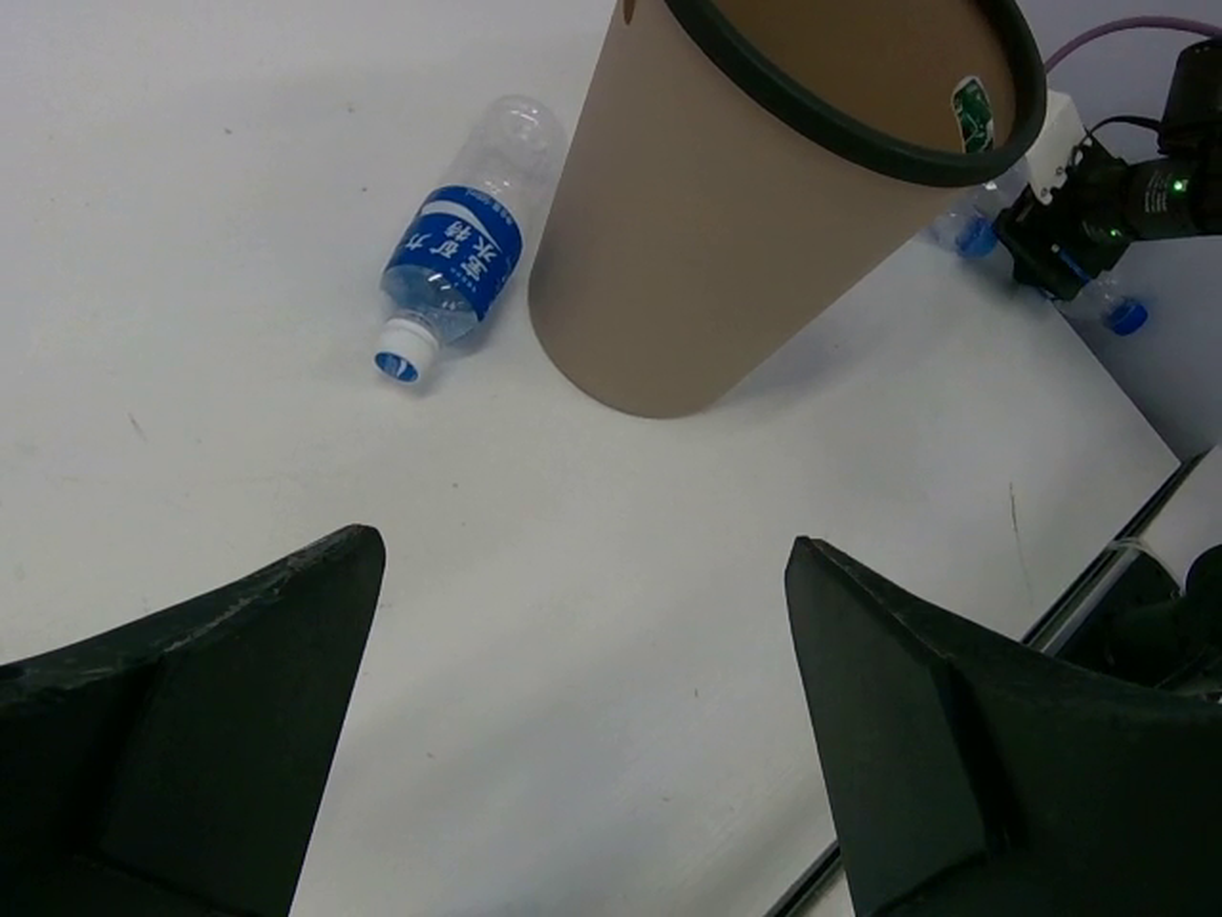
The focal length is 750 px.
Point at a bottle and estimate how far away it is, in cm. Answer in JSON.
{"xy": [461, 249], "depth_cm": 41.4}
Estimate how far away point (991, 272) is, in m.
0.693
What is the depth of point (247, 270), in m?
0.427
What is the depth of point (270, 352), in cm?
41.1
